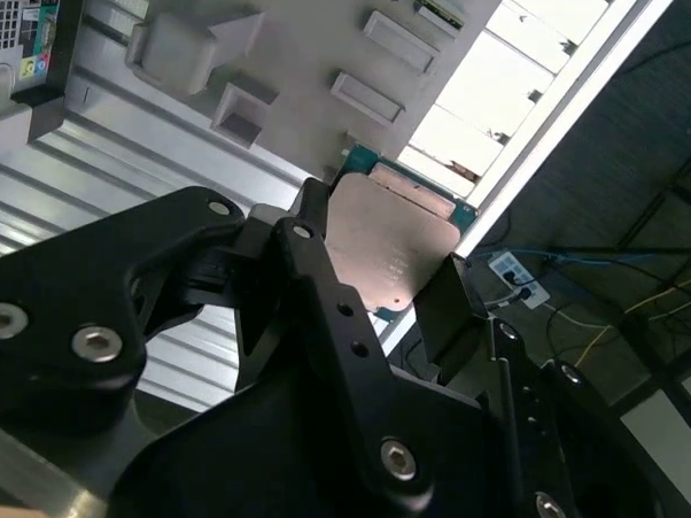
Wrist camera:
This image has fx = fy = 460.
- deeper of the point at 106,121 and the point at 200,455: the point at 106,121
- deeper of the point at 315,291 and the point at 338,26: the point at 338,26
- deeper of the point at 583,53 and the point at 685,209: the point at 685,209
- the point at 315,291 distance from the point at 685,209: 1474 millimetres
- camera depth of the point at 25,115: 318 millimetres
